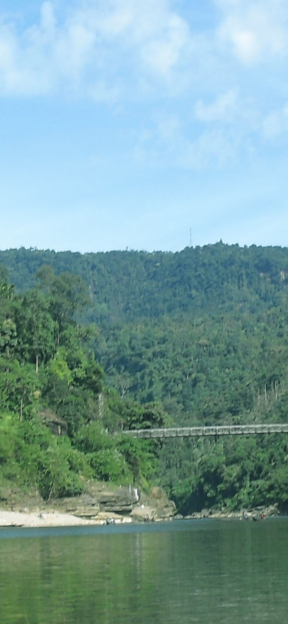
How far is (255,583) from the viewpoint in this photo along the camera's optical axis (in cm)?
2164

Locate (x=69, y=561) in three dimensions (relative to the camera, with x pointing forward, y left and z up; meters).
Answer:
(33.19, 2.34, -7.80)

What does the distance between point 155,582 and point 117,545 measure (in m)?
24.7

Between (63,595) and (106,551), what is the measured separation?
70.3 feet

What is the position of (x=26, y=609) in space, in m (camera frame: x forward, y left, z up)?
(17.27, 1.91, -4.84)

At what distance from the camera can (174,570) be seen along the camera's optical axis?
2748 centimetres

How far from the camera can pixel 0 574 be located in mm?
27064

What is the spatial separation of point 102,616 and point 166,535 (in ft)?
151

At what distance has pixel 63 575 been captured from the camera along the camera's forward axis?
85.6 ft

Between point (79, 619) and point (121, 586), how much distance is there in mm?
6594

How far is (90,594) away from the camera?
65.9ft

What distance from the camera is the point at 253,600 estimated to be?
58.2 ft

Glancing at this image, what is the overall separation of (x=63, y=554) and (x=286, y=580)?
17682 mm

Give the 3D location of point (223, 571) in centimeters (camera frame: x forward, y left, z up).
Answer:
(2626, -196, -642)

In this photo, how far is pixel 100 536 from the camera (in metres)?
64.4

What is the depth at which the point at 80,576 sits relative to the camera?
25.7 metres

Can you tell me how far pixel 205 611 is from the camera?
16.3m

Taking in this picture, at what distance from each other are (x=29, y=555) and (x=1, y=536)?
28.0 m
